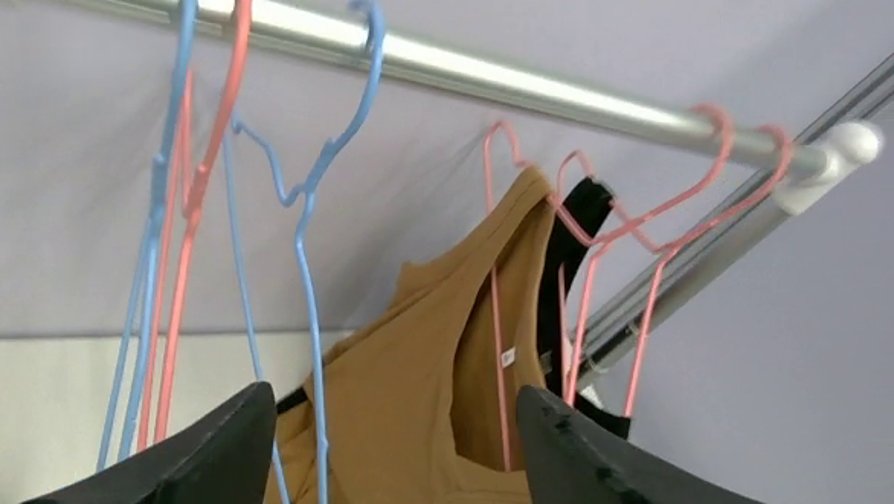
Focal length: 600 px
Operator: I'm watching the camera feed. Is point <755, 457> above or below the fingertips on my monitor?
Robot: Point <755, 457> appears below the fingertips in the picture.
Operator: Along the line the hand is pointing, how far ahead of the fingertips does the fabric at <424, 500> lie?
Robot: Around 0.121 m to go.
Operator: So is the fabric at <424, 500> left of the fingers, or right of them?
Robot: Right, that's it.
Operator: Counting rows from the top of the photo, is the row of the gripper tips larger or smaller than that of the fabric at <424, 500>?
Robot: The row number is smaller for the gripper tips.
